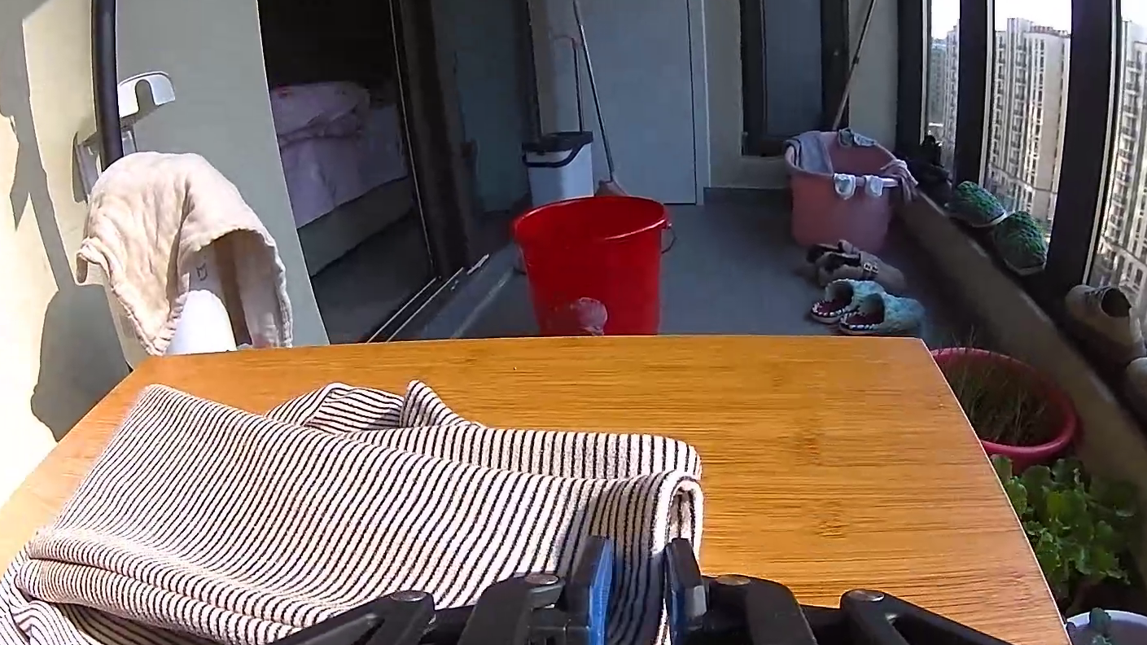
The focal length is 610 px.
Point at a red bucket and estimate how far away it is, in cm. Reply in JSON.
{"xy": [592, 254], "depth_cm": 117.0}
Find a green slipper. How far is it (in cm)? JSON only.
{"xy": [1017, 239], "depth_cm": 118.1}
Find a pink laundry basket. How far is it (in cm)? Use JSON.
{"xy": [827, 217], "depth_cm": 180.8}
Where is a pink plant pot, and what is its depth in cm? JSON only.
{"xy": [1026, 457], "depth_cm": 80.9}
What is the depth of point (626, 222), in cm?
134.2
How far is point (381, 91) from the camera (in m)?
1.94
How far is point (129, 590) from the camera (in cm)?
13.4
